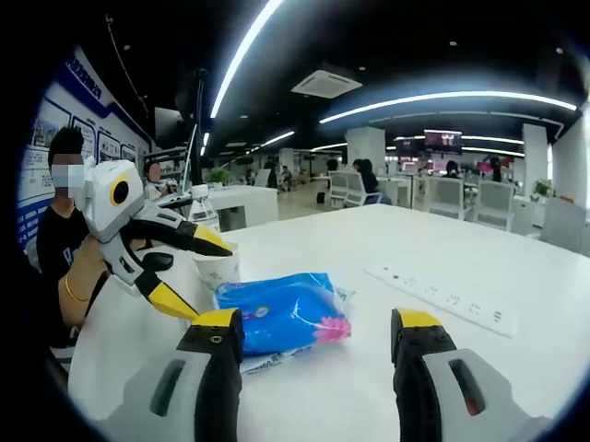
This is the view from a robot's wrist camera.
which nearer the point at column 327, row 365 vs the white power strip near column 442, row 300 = The point at column 327, row 365
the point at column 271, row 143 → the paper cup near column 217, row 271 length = 539.2 cm
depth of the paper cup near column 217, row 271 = 23.8 cm
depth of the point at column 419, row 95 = 283.6 cm
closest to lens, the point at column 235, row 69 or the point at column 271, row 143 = The point at column 235, row 69
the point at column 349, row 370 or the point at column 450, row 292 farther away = The point at column 450, row 292
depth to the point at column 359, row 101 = 380.3 cm
